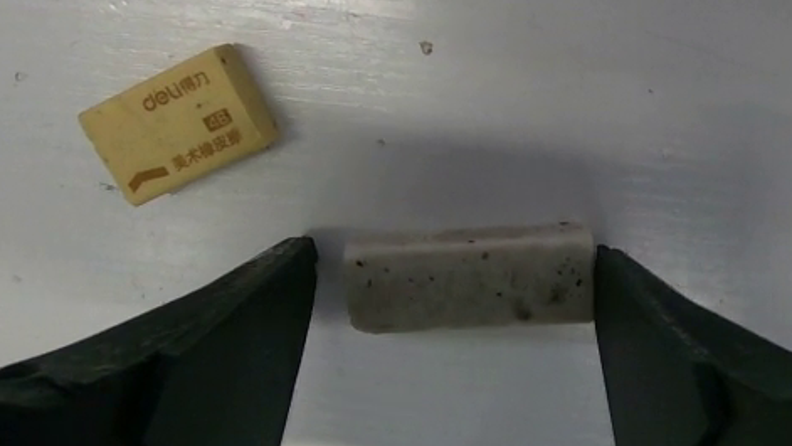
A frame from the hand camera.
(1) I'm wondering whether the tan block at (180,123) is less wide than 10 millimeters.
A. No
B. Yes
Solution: A
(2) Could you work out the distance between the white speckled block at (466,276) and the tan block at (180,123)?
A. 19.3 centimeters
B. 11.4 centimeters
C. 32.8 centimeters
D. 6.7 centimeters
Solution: D
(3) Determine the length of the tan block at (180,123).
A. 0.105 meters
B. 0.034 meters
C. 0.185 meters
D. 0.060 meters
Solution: B
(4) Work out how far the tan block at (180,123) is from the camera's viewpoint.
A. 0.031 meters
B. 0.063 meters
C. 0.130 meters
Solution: C
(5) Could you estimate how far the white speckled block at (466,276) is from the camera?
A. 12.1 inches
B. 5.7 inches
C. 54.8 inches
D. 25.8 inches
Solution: B
